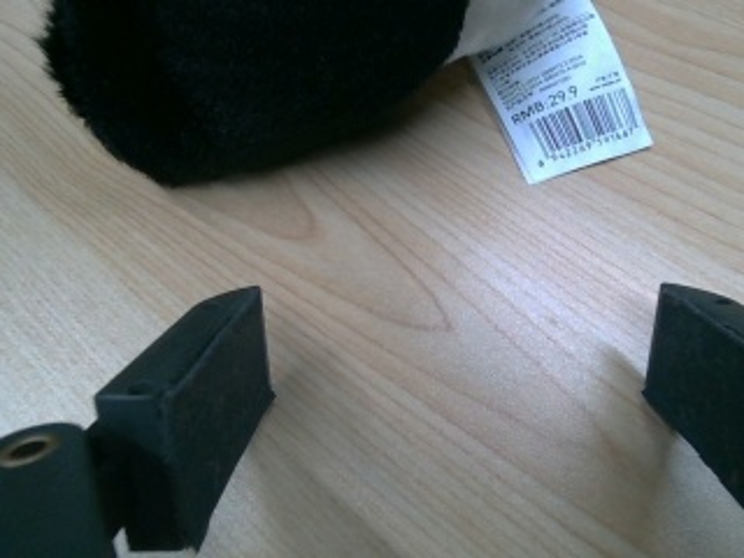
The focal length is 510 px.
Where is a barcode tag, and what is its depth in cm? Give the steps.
Pixel: (556, 84)
Edge pixels: (503, 118), (619, 64)
Size in pixels = sqrt((619 - 503)^2 + (118 - 64)^2) = 128 px
Physical size ≈ 3.3 cm
Depth = focal length * physical size / size in pixels = 510 * 3.3 / 128 = 13.1 cm
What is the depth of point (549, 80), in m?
0.132
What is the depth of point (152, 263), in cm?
11.7
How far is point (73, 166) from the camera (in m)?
0.131
